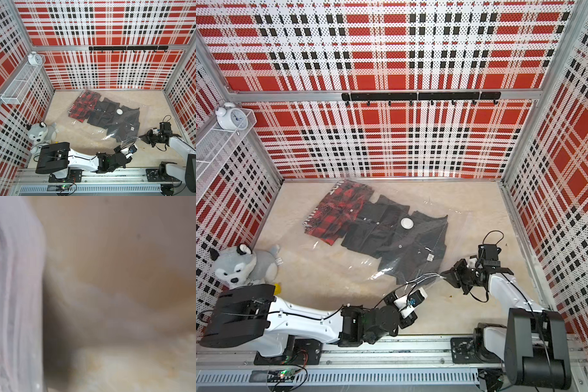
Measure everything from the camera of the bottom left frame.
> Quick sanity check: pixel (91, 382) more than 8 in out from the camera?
no
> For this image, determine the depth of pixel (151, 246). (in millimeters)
81
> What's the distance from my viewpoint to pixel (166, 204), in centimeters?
7.3
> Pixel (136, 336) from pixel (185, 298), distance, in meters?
0.030
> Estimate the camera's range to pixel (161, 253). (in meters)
0.081
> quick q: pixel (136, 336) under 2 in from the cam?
no
